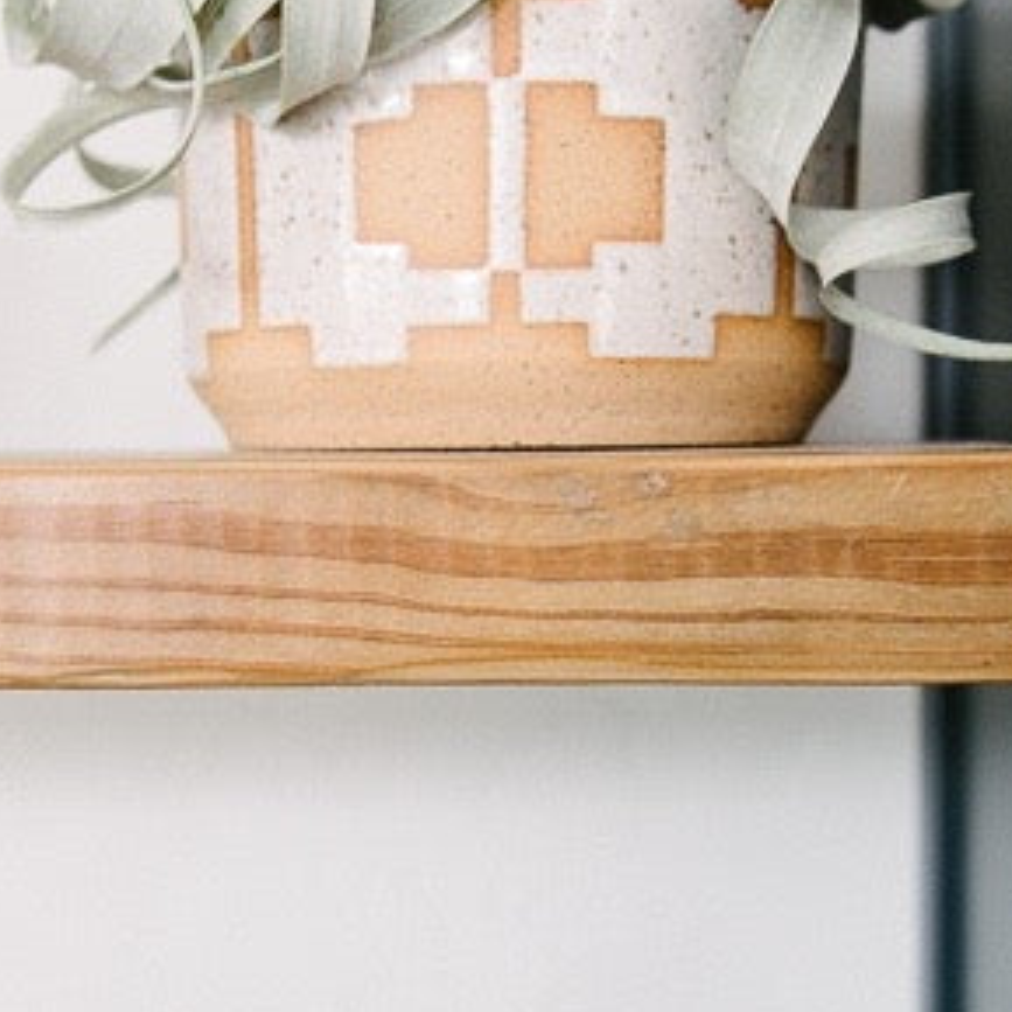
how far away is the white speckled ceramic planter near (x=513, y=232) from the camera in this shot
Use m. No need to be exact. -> 0.70 metres from the camera.
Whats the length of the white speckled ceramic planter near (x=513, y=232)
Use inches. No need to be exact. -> Roughly 5 inches.
